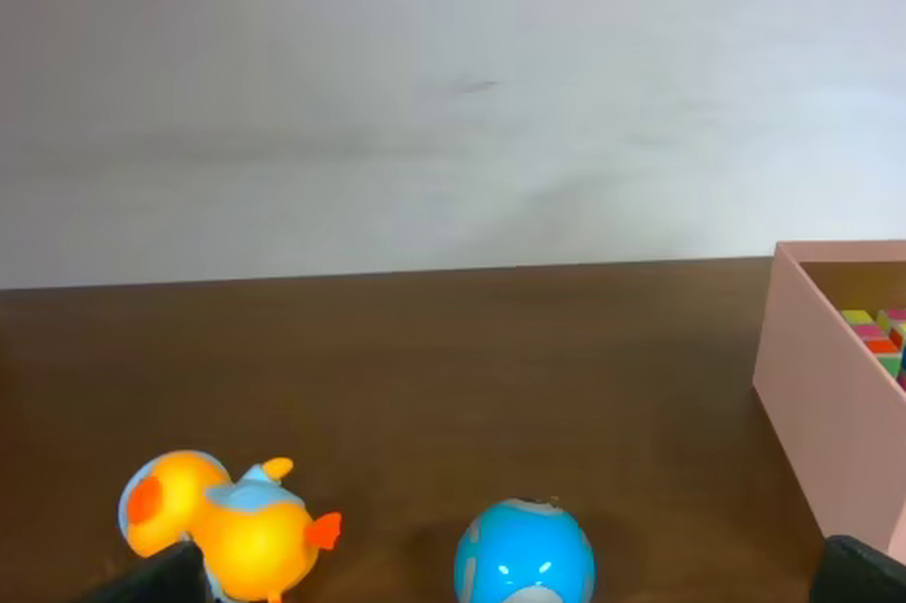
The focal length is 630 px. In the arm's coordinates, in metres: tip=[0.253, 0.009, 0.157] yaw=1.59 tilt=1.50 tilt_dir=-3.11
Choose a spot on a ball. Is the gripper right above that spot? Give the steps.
Ball: at (522, 551)
Where the gripper would land: below the picture
Offset right in the picture ≈ -0.003 m
Offset up in the picture ≈ 0.107 m
Picture right, in the arm's axes = (cos(yaw), sin(yaw)) = (cos(1.59), sin(1.59)) = (-0.019, 1.000)
Picture up, in the arm's axes = (-sin(yaw), cos(yaw)) = (-1.000, -0.019)
Move = offset right × picture right + offset up × picture up = -0.003 × (-0.019, 1.000) + 0.107 × (-1.000, -0.019) = (-0.107, -0.005) m
Target = tip + move = (0.253, 0.009) + (-0.107, -0.005) = (0.146, 0.004) m
Distance to move = √((-0.107)² + (-0.005)²) = 0.107 m
Lined up (within 0.02 m)? 0.107 ≥ 0.02, so no
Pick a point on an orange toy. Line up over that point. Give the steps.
Orange toy: at (247, 522)
Where the gripper would land: below the picture
Offset right in the picture ≈ -0.123 m
Offset up in the picture ≈ 0.132 m
Picture right, in the arm's axes = (cos(yaw), sin(yaw)) = (cos(1.59), sin(1.59)) = (-0.019, 1.000)
Picture up, in the arm's axes = (-sin(yaw), cos(yaw)) = (-1.000, -0.019)
Move = offset right × picture right + offset up × picture up = -0.123 × (-0.019, 1.000) + 0.132 × (-1.000, -0.019) = (-0.130, -0.126) m
Target = tip + move = (0.253, 0.009) + (-0.130, -0.126) = (0.123, -0.117) m
Distance to move = √((-0.130)² + (-0.126)²) = 0.181 m
Lined up before the move (within 0.02 m)? 0.181 ≥ 0.02, so no
